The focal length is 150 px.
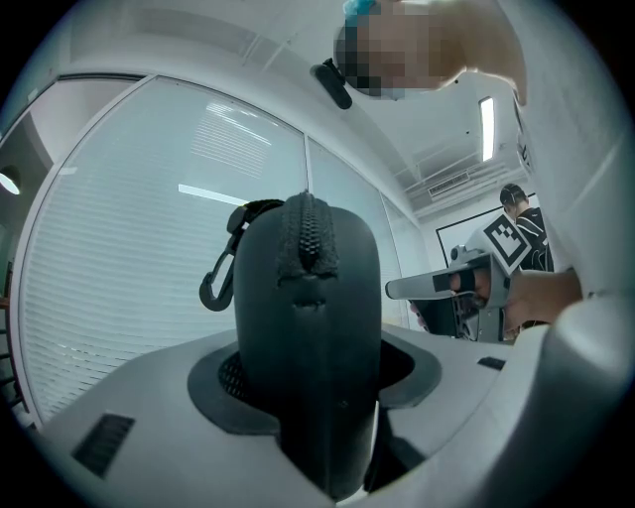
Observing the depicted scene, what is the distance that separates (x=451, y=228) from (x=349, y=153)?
51.70 inches

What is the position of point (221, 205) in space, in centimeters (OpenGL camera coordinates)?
(-35.4, 17.1, -47.9)

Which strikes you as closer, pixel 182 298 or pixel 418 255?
pixel 182 298

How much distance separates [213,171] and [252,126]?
444 mm

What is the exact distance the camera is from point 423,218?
3.44 meters

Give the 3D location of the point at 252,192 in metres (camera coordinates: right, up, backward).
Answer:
(-0.280, 0.253, -0.580)

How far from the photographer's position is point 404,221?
2.29 meters

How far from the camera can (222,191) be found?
49.2 centimetres

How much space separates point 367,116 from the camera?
167.1cm

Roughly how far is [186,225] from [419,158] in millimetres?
3594

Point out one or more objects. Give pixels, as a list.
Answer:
- glasses case (310, 342)
- snap clip (220, 278)
- zipper (306, 230)

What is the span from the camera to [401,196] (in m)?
2.70

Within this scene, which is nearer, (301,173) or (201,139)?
(201,139)

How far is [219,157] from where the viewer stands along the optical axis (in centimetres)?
50.6

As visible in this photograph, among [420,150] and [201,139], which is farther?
[420,150]

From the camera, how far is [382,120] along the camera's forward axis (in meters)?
1.70

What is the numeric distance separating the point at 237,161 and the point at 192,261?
47.6cm

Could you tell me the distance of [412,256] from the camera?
79.98 inches
